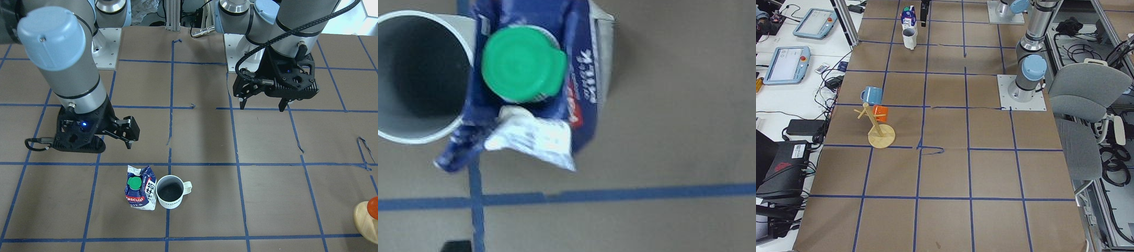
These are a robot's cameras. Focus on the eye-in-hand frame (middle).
| required TCP move to reach the milk located at (532, 87) | 34 millimeters to the left / 45 millimeters up / 47 millimeters forward. |
